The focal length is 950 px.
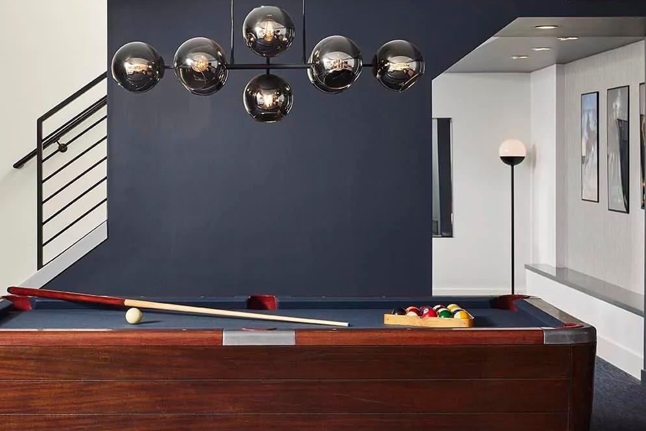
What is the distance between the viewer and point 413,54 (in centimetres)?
357

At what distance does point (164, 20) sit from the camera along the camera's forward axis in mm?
5102

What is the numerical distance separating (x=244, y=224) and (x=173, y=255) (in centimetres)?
42

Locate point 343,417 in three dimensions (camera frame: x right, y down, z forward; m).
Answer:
(0.07, 0.66, 3.16)

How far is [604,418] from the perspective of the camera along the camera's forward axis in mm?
5502

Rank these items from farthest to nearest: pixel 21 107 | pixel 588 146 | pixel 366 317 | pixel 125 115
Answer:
pixel 588 146 → pixel 21 107 → pixel 125 115 → pixel 366 317

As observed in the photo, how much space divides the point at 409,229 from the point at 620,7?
1.70 m

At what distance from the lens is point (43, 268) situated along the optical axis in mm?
4995

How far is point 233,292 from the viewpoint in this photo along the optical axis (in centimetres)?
521

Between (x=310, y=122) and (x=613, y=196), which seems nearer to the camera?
(x=310, y=122)

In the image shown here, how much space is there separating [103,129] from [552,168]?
434 cm

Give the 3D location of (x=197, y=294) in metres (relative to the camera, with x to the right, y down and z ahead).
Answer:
(-0.69, 0.43, 5.17)

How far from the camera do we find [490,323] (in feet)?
12.0

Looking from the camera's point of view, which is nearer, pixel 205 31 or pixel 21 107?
pixel 205 31

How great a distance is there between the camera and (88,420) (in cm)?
308

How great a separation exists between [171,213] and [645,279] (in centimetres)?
310

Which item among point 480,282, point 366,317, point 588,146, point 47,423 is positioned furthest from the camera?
point 480,282

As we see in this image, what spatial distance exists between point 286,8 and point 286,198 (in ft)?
3.39

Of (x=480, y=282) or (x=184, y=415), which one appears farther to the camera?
(x=480, y=282)

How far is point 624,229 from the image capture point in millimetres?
7428

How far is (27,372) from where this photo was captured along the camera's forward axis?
9.99 ft

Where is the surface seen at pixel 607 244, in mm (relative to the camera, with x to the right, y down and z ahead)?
(2283, 229, 7826)

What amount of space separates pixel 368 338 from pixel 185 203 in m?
2.26
